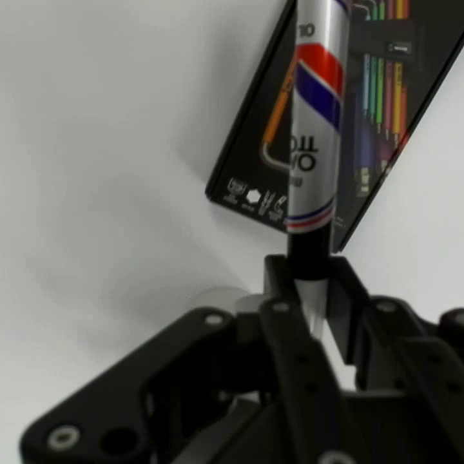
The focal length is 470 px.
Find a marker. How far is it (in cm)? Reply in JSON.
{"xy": [312, 123], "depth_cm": 14.3}
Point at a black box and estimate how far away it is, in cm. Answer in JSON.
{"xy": [409, 33], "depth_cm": 25.4}
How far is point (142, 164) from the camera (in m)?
0.31
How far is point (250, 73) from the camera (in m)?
0.29
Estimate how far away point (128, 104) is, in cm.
30.0
